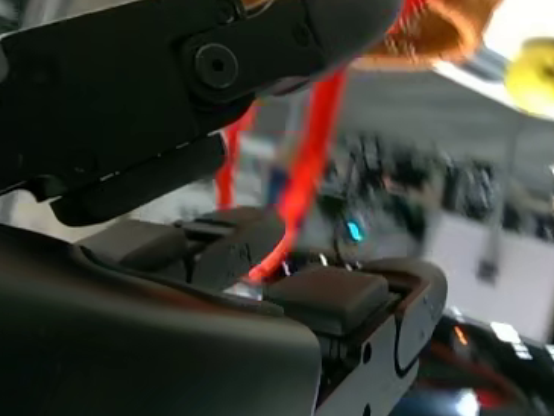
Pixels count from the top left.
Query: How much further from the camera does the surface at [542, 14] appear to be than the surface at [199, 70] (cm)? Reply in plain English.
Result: The surface at [542, 14] is farther from the camera than the surface at [199, 70] by 34.8 cm.
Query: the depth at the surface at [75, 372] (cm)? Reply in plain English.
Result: The camera is separated from the surface at [75, 372] by 6.9 cm.
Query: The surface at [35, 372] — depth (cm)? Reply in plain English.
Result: From the lens, the surface at [35, 372] is about 6.6 cm away.
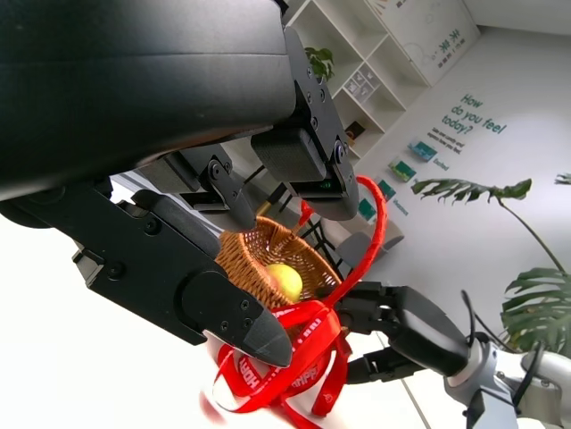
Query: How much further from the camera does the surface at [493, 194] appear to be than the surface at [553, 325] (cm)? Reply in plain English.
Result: The surface at [493, 194] is farther from the camera than the surface at [553, 325] by 67.8 cm.
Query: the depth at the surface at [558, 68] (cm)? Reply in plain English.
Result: The camera is separated from the surface at [558, 68] by 288.8 cm.
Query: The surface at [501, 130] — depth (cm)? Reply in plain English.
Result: From the lens, the surface at [501, 130] is about 302.9 cm away.
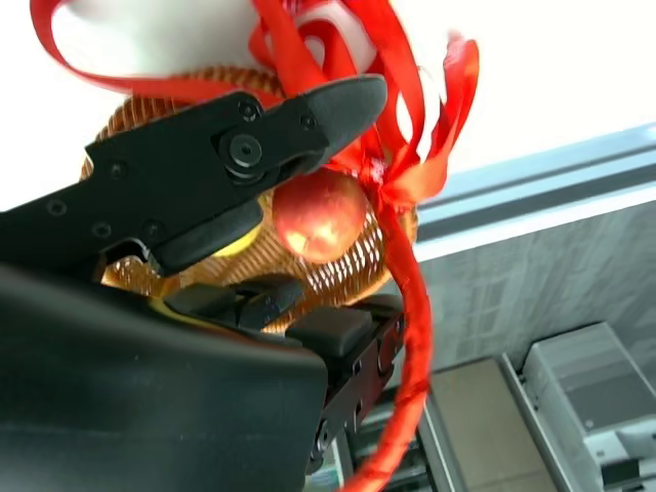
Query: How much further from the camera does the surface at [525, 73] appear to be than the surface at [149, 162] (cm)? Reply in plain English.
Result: The surface at [525, 73] is farther from the camera than the surface at [149, 162] by 21.1 cm.
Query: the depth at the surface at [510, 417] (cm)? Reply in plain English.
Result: The camera is separated from the surface at [510, 417] by 304.8 cm.
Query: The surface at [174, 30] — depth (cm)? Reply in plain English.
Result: From the lens, the surface at [174, 30] is about 21.3 cm away.
